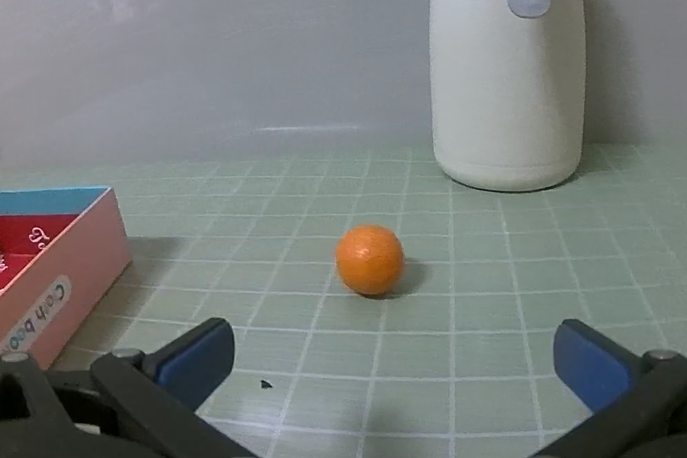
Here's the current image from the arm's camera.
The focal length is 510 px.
Edge to edge, how wide is the small orange in cm?

Approx. 3.8 centimeters.

camera to the green grid mat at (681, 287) distance pls
I need it in cm.

Approx. 26.9 centimeters.

